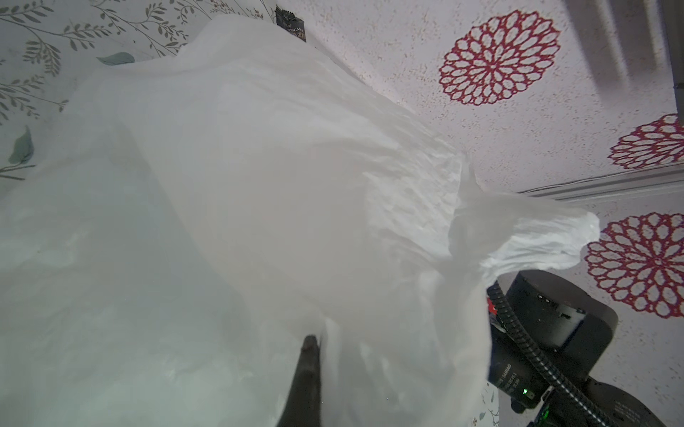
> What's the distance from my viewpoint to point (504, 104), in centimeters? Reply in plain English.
Looking through the camera, point (504, 104) is about 49.0 centimeters away.
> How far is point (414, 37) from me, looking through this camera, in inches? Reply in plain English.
In this image, the depth of point (414, 37) is roughly 16.4 inches.
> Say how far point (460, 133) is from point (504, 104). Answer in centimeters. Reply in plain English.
Point (504, 104) lies at a distance from point (460, 133) of about 10.1 centimeters.
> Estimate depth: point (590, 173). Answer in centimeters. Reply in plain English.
Point (590, 173) has a depth from the camera of 59.8 centimeters.
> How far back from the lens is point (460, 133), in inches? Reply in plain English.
The range from the camera to point (460, 133) is 22.7 inches.
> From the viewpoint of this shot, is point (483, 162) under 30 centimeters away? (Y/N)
N
